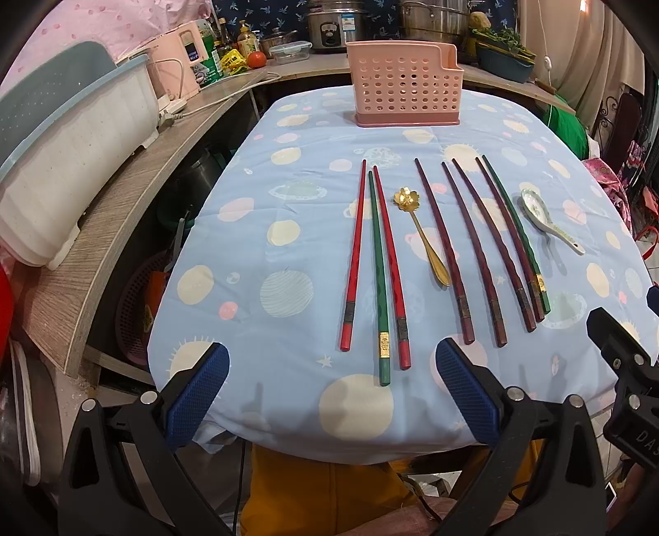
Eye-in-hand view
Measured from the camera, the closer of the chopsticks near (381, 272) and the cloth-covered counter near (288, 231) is the chopsticks.
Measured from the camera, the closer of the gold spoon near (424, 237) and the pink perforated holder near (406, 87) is the gold spoon.
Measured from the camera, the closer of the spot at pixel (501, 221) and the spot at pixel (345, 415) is the spot at pixel (345, 415).
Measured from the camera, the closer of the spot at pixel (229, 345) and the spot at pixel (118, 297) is the spot at pixel (229, 345).
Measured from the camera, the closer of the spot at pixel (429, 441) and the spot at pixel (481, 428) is the spot at pixel (481, 428).
